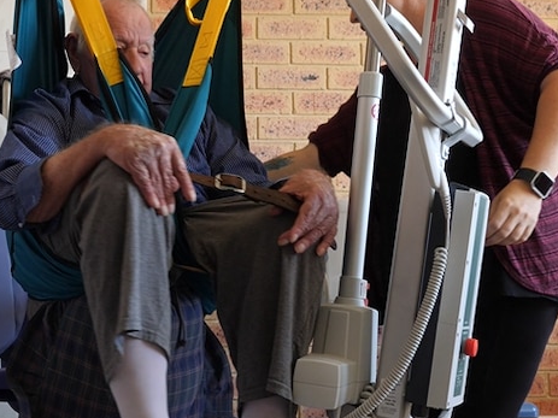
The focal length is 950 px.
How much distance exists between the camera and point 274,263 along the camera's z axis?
1.49 metres

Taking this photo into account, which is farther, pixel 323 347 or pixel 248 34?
pixel 248 34

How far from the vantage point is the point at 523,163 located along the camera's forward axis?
5.68 ft

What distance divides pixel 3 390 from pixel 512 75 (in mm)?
1238

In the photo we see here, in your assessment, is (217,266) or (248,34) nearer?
(217,266)

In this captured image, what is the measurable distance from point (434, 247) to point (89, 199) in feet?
1.71

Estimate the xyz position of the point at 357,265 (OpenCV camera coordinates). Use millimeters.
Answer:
(120, 87, 1485)

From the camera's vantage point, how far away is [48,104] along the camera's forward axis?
1.73 meters

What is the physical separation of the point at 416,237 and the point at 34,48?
0.79 metres

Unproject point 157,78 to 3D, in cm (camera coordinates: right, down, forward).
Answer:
(-26, -28, 201)

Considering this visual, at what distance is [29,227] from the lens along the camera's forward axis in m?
1.52

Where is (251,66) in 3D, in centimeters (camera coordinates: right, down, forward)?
(-11, -54, 361)

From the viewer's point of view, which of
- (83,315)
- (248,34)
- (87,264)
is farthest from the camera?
(248,34)

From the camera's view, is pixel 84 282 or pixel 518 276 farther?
pixel 518 276

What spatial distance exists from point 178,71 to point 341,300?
0.74 meters

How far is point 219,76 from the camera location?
1.87 m

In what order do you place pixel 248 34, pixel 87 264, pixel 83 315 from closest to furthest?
pixel 87 264 < pixel 83 315 < pixel 248 34

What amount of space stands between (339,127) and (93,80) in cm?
62

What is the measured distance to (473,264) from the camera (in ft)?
4.86

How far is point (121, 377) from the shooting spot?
129 centimetres

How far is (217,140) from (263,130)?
1734 mm

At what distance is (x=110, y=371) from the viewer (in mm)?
1285

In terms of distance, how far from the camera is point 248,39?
142 inches
